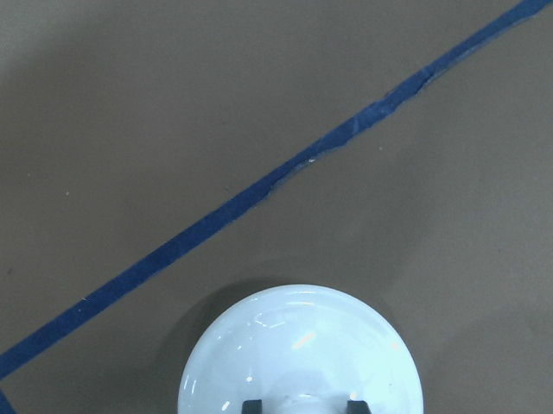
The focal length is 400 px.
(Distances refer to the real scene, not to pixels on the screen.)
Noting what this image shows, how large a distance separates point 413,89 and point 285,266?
4.15 inches

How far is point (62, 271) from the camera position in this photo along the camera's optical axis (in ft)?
0.614

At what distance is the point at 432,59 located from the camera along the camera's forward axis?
0.196m

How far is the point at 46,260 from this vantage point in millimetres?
187

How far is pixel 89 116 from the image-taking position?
19.2 cm

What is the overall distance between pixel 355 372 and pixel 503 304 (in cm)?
8.0

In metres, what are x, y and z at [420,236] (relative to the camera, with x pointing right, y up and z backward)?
(0.068, -0.013, -0.191)

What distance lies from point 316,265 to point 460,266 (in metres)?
0.068

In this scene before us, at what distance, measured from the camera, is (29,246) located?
0.188 m

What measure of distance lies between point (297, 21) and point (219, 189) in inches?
3.58

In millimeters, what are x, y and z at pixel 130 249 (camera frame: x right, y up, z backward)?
(-68, -19, -188)

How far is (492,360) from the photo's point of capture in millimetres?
189

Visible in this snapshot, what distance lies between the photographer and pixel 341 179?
0.191 metres

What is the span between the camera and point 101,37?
194mm

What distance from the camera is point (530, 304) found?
19.0 centimetres

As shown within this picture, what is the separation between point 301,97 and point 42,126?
0.409 ft

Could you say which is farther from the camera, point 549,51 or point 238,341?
point 549,51

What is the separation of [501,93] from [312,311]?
140mm

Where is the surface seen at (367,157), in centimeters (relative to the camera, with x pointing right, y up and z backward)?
(4.3, 2.5, -19.2)

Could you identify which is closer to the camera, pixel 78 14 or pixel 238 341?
pixel 238 341
